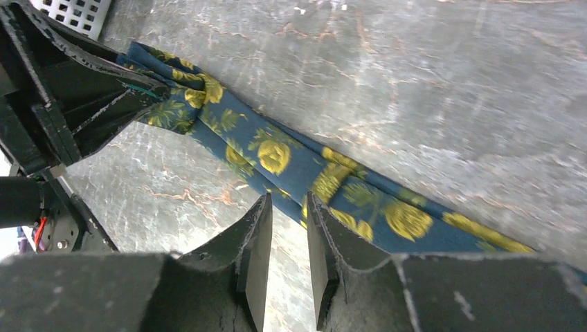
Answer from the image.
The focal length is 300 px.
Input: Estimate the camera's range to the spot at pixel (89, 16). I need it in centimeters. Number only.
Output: 31.0
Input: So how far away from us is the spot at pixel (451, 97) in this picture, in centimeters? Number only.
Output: 16.5
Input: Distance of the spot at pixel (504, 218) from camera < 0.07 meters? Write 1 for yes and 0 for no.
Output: 0
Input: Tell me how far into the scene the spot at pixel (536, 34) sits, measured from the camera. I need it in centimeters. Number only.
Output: 14.7
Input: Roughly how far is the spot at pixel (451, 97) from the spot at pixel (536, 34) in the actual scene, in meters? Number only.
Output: 0.046
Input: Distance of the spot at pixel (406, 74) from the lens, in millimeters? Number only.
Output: 177
